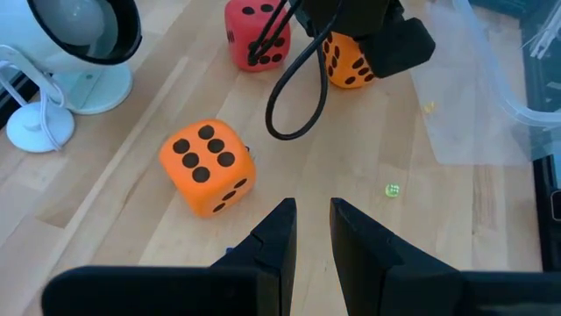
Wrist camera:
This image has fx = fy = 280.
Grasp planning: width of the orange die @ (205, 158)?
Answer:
Roughly 3.2 inches
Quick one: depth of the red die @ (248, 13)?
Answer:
Roughly 16.4 inches
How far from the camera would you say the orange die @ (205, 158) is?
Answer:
Roughly 12.0 inches
